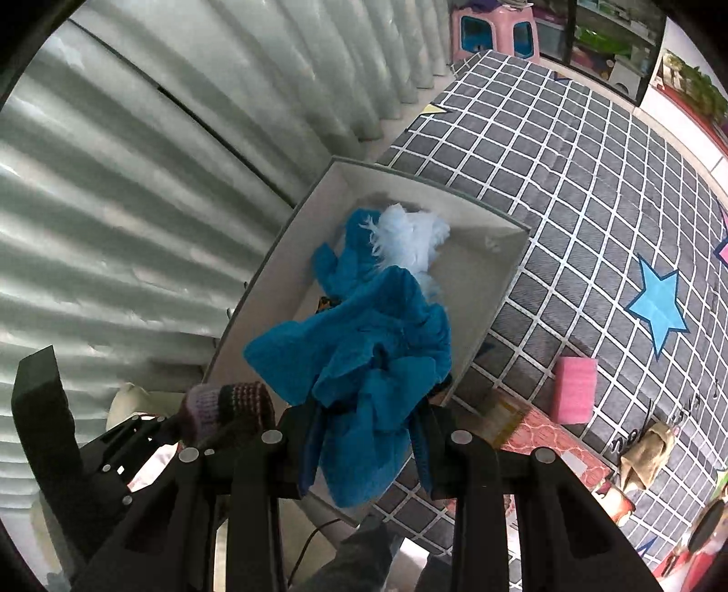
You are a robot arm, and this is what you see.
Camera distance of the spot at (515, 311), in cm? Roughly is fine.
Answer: roughly 27 cm
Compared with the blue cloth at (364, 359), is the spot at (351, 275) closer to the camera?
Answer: no
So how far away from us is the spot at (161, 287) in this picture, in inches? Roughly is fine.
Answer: roughly 26 in
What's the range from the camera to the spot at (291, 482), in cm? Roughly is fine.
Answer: roughly 6 cm
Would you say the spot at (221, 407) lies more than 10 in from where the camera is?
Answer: no
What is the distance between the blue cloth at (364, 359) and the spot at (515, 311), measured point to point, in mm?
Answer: roughly 237 mm
